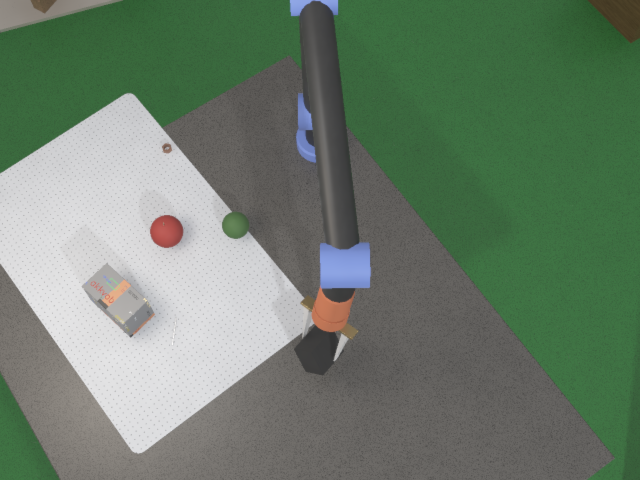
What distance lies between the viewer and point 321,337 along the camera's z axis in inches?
69.22

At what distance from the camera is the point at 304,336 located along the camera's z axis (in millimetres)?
1779

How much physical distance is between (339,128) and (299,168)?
0.472 meters

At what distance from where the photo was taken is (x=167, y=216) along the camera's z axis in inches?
75.53

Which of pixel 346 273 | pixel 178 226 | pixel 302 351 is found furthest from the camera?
pixel 178 226

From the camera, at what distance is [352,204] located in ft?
5.091

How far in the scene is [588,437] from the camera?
1777 mm

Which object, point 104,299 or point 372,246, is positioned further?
point 372,246

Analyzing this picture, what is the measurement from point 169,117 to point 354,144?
119.0 cm

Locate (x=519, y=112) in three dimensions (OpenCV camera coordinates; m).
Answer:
(0.652, -0.417, 3.059)

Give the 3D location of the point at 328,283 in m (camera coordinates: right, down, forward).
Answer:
(0.014, 0.071, 1.533)

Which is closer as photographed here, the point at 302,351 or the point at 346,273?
the point at 346,273

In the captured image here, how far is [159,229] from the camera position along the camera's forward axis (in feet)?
6.237

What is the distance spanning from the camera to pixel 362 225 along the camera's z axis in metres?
1.966

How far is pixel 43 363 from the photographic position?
185.4 centimetres

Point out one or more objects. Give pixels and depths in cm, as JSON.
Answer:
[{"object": "box", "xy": [118, 300], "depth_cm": 181.8}]

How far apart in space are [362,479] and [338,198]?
560 mm

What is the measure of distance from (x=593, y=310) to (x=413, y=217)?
1044 millimetres
